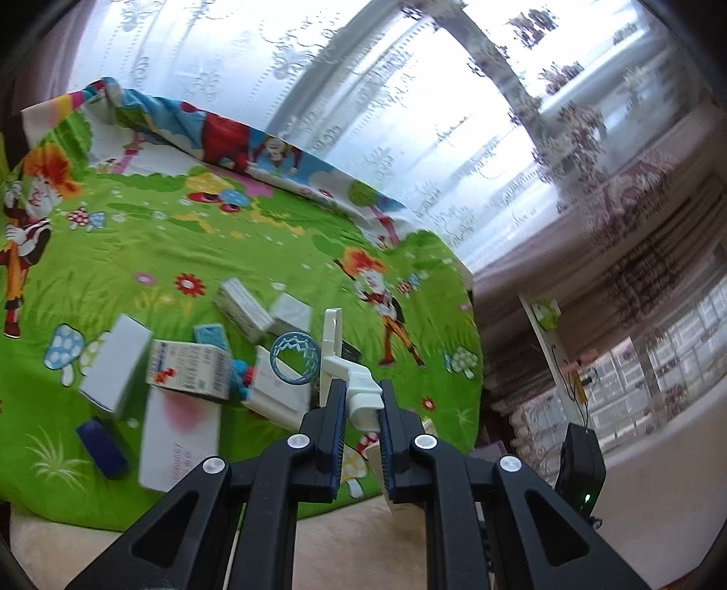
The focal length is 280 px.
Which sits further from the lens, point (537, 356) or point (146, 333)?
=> Point (537, 356) is farther.
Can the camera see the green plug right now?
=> nope
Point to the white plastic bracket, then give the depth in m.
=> (352, 381), 0.12 m
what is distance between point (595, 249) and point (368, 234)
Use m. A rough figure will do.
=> About 0.97 m apart.
